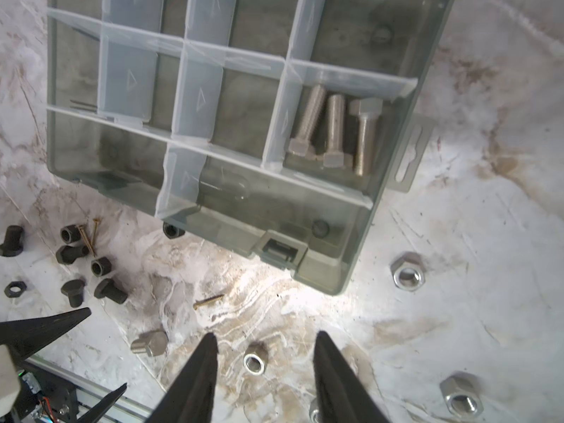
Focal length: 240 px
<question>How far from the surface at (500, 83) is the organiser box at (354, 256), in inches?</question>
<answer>5.6 inches.</answer>
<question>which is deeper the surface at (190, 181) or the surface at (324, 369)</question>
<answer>The surface at (190, 181).</answer>
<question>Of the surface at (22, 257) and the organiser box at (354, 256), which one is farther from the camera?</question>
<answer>The surface at (22, 257).</answer>
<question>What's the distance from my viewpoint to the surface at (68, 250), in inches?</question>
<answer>11.3 inches.</answer>
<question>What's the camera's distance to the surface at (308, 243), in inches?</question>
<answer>8.5 inches.</answer>
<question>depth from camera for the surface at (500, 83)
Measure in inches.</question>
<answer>6.5 inches.</answer>
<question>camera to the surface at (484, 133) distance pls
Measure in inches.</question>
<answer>6.8 inches.</answer>
